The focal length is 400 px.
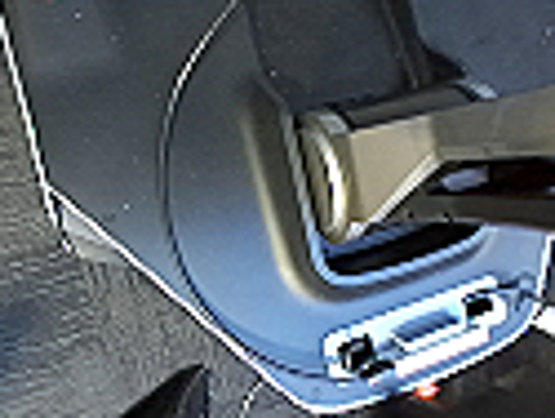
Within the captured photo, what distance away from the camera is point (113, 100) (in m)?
0.369

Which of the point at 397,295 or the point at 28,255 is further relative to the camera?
the point at 28,255

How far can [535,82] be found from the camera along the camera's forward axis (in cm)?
50.4

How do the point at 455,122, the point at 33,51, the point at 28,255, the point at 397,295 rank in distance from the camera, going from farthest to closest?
the point at 28,255 → the point at 397,295 → the point at 33,51 → the point at 455,122

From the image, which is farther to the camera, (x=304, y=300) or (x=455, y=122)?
(x=304, y=300)

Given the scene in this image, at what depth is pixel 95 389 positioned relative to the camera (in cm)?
65.1

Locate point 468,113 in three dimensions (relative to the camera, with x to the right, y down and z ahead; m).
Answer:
(0.103, -0.052, 0.222)

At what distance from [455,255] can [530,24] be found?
0.306m

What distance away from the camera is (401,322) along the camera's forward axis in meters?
0.434

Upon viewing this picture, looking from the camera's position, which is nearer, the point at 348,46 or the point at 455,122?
the point at 455,122

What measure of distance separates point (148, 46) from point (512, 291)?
0.478 metres

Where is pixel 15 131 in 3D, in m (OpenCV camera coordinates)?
(-0.398, -0.118, 0.585)

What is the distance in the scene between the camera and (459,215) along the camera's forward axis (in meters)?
0.254

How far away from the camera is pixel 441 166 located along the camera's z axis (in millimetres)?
259

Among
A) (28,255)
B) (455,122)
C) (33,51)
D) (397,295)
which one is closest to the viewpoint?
(455,122)

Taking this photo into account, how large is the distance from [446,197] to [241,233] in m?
0.194

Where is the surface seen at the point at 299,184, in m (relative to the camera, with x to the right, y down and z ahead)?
(0.020, -0.023, 0.376)

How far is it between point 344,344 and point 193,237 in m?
0.193

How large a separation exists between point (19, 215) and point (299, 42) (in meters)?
0.489

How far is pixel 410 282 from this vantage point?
16.94 inches

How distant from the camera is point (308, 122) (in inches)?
14.22

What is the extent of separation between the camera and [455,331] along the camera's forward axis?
44.8 cm

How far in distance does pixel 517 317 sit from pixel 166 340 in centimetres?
52.6
